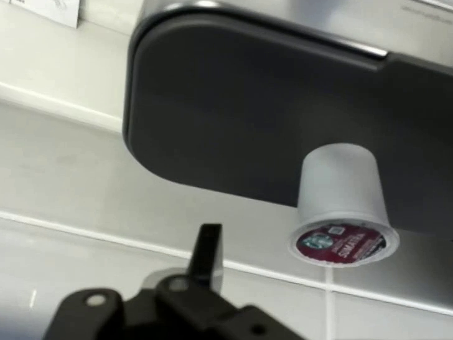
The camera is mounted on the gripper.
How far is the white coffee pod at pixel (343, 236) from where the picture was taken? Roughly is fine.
21 cm

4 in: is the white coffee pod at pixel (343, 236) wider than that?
no

